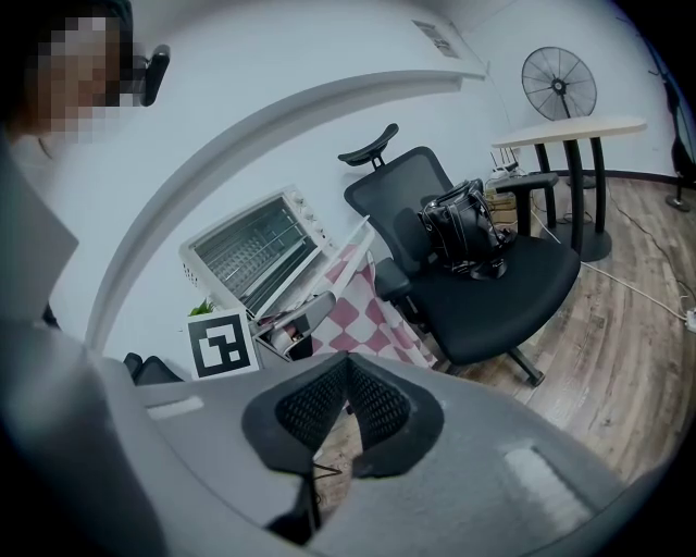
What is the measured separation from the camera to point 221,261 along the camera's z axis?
51.1cm

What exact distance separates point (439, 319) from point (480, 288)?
15.9cm

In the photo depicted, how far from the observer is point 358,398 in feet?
0.291

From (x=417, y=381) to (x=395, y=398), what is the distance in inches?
0.55

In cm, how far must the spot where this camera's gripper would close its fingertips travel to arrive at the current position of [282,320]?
9.5

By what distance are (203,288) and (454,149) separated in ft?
6.002

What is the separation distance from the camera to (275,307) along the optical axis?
39.3cm

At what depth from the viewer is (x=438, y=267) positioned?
0.652 metres

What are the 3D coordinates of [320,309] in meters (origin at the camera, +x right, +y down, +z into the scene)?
(-0.037, 0.043, 0.210)

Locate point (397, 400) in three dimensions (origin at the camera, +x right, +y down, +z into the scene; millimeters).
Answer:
(22, 56, 62)

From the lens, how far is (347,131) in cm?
80.8

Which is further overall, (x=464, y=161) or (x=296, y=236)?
(x=464, y=161)

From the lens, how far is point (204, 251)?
0.320 meters

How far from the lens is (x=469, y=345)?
0.305 m

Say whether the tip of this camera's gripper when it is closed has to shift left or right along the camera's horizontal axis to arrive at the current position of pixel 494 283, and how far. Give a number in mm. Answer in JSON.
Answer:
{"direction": "right", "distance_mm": 431}

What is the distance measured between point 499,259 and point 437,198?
0.963ft

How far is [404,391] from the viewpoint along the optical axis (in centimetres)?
6.2

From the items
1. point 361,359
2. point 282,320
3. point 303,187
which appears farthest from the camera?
point 303,187

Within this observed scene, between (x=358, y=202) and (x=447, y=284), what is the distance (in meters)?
0.566

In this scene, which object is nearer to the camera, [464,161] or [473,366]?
[473,366]

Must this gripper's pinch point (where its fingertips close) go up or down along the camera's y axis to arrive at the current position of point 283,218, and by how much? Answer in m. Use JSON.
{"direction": "up", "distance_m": 0.260}

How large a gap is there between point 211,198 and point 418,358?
1.163 m

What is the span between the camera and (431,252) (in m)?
0.718

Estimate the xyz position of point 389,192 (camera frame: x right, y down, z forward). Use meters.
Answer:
(0.207, -0.422, 0.755)

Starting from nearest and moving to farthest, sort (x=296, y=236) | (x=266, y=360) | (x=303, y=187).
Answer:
(x=266, y=360) < (x=296, y=236) < (x=303, y=187)

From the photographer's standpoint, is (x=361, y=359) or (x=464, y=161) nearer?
(x=361, y=359)

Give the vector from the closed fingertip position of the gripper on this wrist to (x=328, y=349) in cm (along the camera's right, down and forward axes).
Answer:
(-4.6, 14.5, 31.2)
